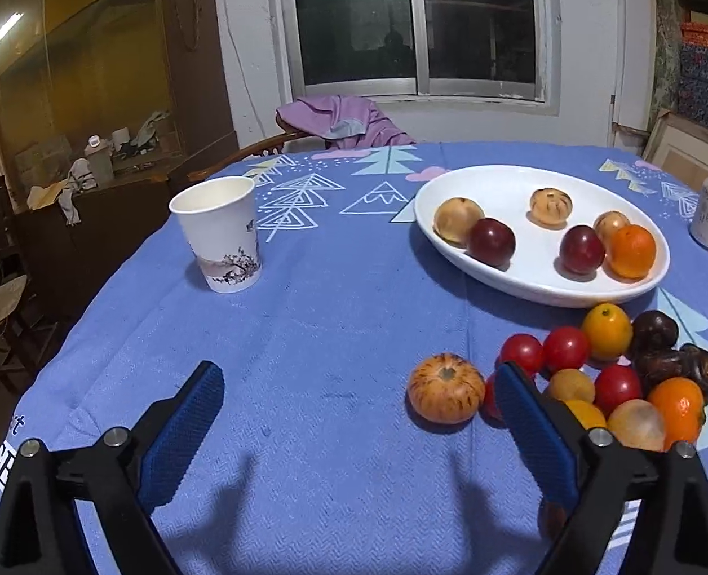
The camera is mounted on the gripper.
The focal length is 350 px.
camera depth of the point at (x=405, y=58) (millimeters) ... 1202
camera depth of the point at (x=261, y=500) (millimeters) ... 143
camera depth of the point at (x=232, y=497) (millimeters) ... 144
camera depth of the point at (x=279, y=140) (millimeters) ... 1061
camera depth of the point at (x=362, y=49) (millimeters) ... 1204
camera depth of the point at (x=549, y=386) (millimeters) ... 163
